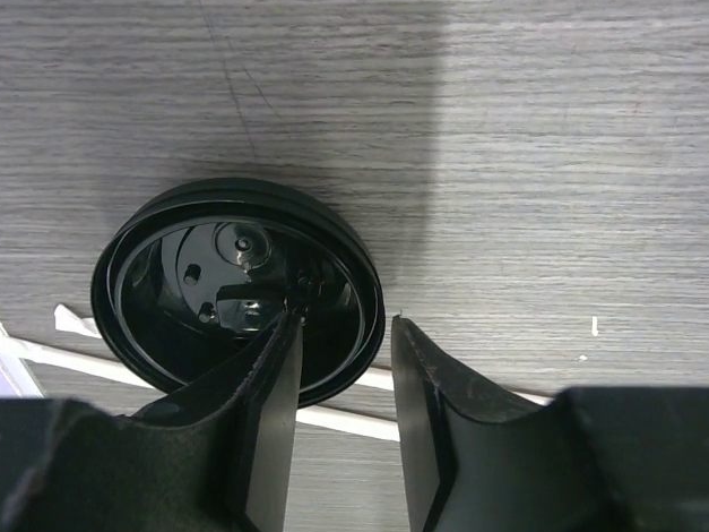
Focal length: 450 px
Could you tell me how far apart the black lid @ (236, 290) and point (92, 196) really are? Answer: Approx. 58 millimeters
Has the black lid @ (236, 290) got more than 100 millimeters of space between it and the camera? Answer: Yep
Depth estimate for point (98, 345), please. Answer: Approx. 189 millimeters
